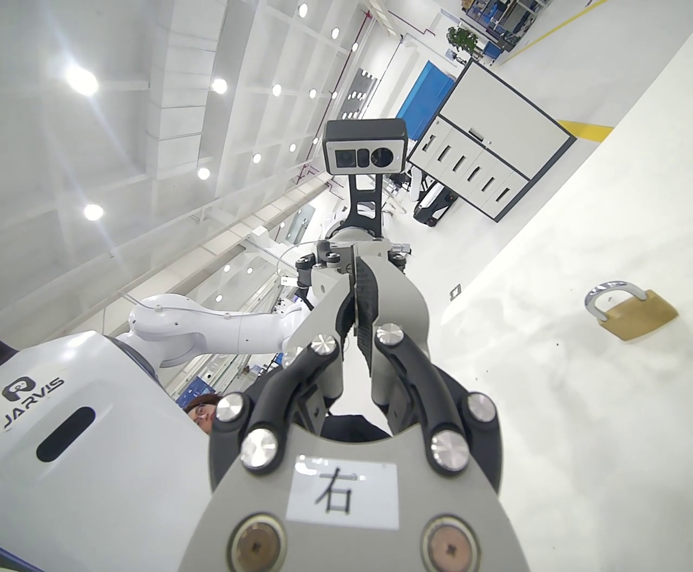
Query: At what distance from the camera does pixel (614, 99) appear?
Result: 139.4 centimetres
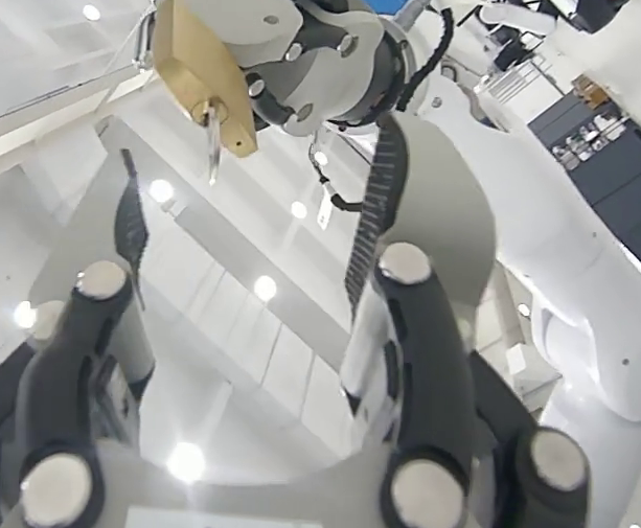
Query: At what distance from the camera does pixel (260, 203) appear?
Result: 483.4 centimetres
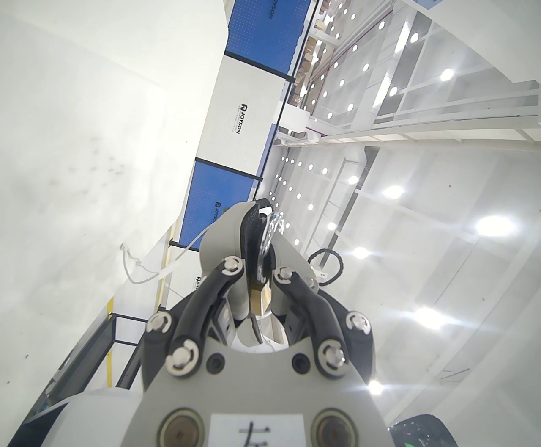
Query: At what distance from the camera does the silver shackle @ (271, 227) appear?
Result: 12.0 centimetres
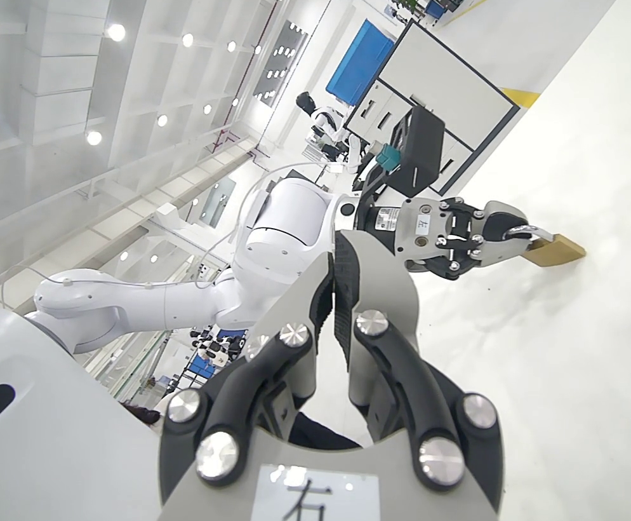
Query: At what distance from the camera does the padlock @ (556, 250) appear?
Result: 25.8 centimetres
